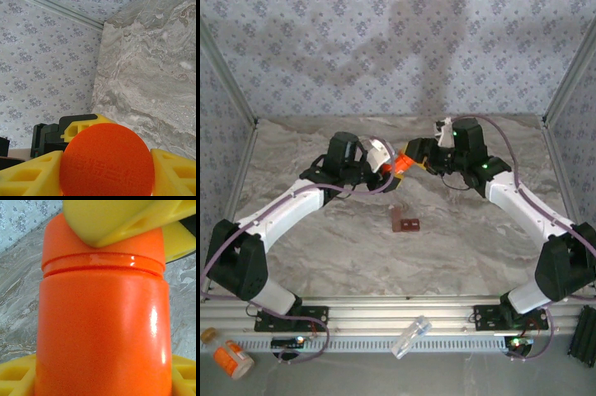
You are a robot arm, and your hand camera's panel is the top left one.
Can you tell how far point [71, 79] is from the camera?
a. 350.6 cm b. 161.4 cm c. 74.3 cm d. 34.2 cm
c
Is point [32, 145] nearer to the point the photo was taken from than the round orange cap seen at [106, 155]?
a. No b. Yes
a
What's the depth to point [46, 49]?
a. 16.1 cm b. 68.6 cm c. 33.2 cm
b
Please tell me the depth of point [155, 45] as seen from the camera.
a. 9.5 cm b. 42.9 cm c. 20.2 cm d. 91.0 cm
b
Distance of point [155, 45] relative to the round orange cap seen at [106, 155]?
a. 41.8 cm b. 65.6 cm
a
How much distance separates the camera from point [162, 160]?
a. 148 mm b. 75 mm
b
